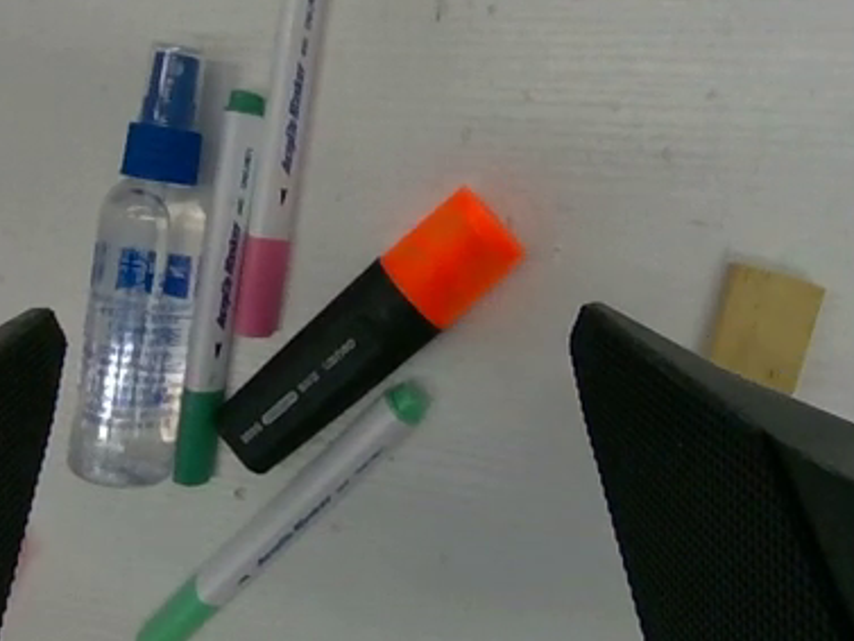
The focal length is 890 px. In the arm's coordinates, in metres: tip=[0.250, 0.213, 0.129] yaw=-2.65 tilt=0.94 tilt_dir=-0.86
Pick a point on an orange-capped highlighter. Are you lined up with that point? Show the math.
Orange-capped highlighter: pixel (460, 250)
Spot straight below the gripper: (428, 280)
Gap right in the picture ≈ 0.009 m
Gap up in the picture ≈ 0.009 m
Picture right, in the arm's axes = (cos(yaw), sin(yaw)) = (cos(-2.65), sin(-2.65)) = (-0.882, -0.472)
Picture up, in the arm's axes = (-sin(yaw), cos(yaw)) = (0.472, -0.882)
Move = gap right × picture right + gap up × picture up = 0.009 × (-0.882, -0.472) + 0.009 × (0.472, -0.882) = (-0.004, -0.012) m
New position = tip + move = (0.250, 0.213) + (-0.004, -0.012) = (0.246, 0.201) m
Distance to move = √((-0.004)² + (-0.012)²) = 0.013 m
Lined up (within 0.02 m)? 0.013 < 0.02, so yes
